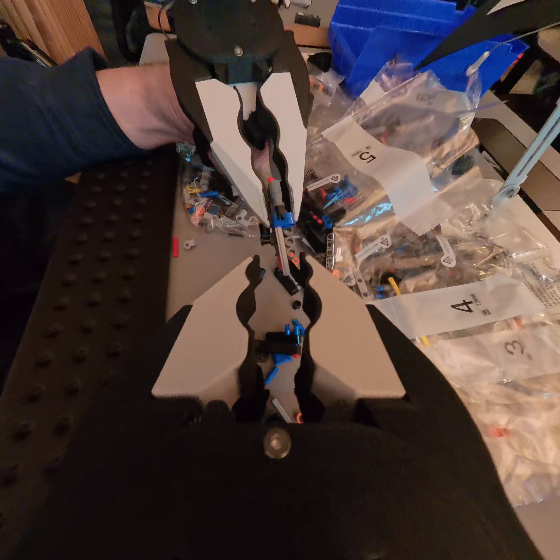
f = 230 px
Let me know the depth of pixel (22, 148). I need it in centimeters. About 23.0 centimeters from the camera.
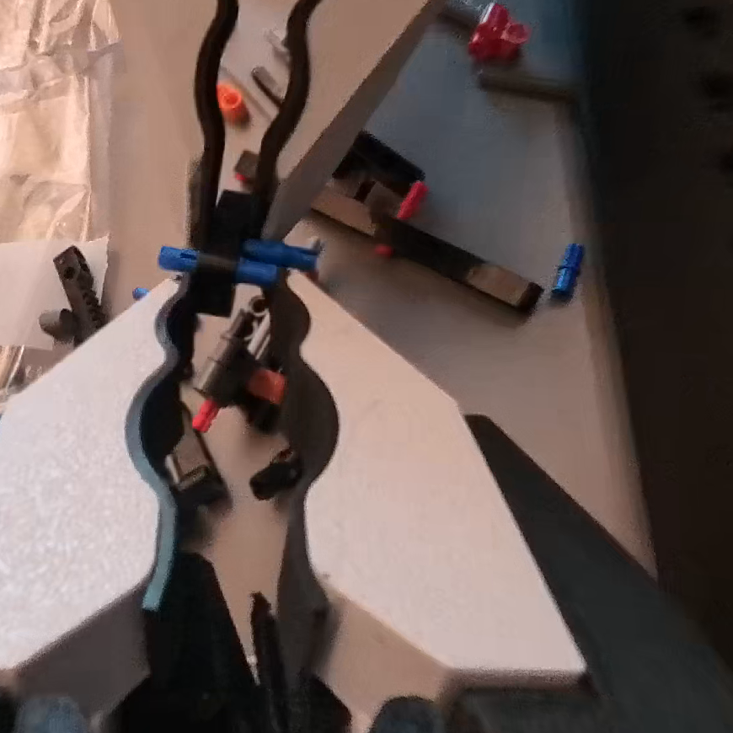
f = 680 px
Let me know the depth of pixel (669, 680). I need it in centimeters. About 7.0 centimeters from the camera.
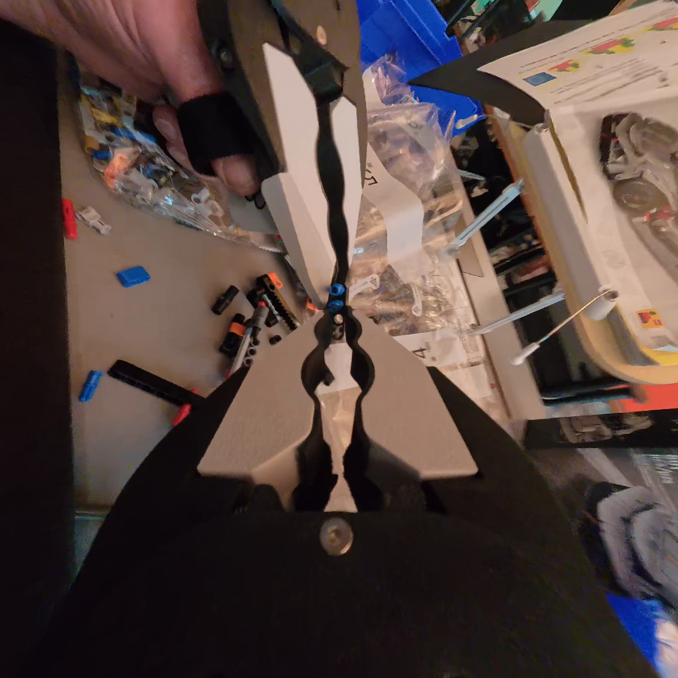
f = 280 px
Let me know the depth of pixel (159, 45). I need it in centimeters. About 10.8 centimeters from the camera.
